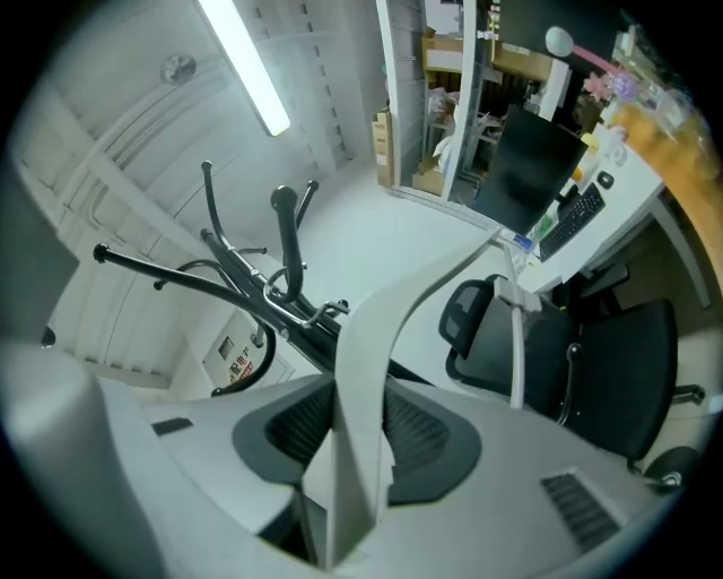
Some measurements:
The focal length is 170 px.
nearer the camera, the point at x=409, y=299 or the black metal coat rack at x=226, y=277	the point at x=409, y=299
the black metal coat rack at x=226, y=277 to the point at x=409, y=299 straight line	25.8 centimeters
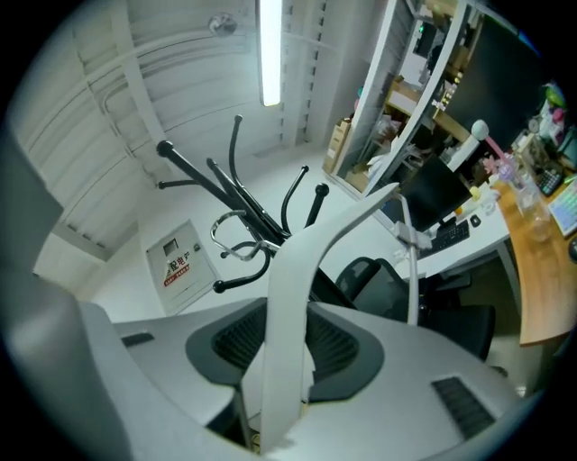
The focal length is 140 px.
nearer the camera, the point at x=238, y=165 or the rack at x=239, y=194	the rack at x=239, y=194
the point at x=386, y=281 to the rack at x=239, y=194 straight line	99.2 centimeters
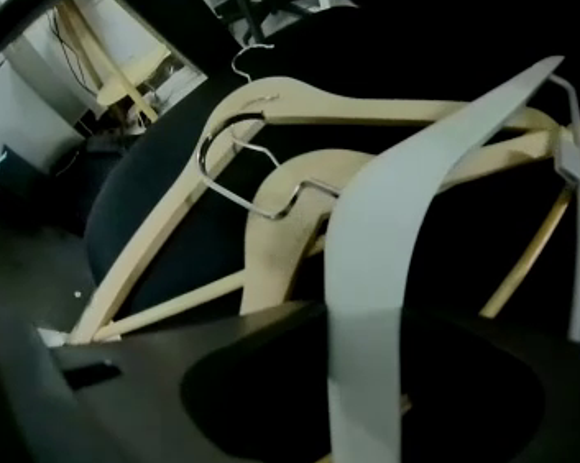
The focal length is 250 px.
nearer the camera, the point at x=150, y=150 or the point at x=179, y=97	the point at x=150, y=150
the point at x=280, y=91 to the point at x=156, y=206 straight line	13.6 centimeters
